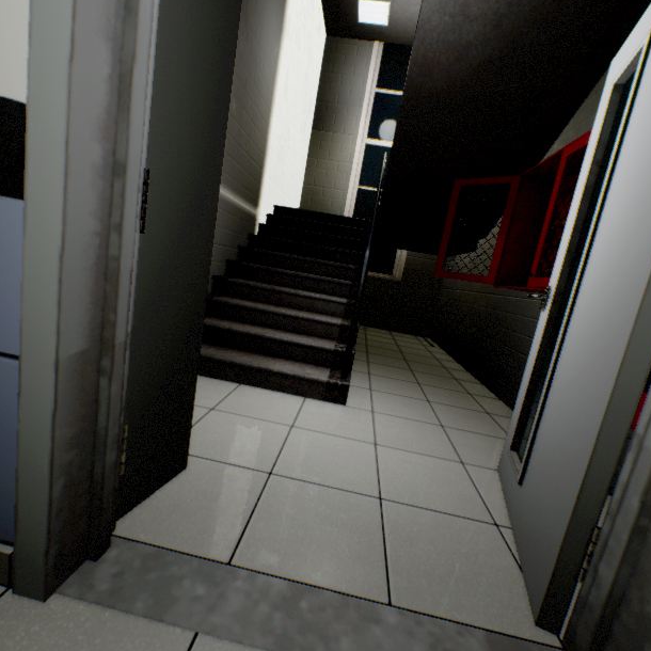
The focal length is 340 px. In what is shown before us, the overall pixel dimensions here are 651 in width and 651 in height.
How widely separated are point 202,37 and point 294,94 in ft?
15.2

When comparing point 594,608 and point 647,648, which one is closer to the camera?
point 647,648

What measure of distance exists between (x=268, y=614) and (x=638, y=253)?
1.39m

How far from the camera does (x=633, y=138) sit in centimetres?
114

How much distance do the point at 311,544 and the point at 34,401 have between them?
3.08ft

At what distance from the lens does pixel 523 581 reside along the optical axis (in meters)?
1.19

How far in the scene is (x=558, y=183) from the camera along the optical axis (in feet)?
8.12

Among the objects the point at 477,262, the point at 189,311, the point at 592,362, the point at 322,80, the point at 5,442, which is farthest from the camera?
the point at 322,80

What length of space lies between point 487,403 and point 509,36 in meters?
2.96

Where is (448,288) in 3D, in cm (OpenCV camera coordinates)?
(218, -65, 609)

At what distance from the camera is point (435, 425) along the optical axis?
2.44 m

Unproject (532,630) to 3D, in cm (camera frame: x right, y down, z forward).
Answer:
(61, 90, 101)

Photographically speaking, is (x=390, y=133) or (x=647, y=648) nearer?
(x=647, y=648)

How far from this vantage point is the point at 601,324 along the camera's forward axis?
1.05 meters

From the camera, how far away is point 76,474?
2.84 ft

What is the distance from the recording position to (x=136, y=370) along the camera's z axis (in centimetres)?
105

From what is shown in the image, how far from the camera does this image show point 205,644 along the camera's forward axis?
0.82 meters

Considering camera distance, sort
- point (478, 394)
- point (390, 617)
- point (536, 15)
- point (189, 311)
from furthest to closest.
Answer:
point (478, 394) > point (536, 15) > point (189, 311) > point (390, 617)

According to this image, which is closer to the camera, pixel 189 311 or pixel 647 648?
pixel 647 648

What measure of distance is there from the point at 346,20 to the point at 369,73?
2.76 ft

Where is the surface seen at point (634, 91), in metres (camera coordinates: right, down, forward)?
(1.08, -0.82, 1.21)

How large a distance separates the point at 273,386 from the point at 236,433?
2.37 feet

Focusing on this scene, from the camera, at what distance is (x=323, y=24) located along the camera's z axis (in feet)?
19.5
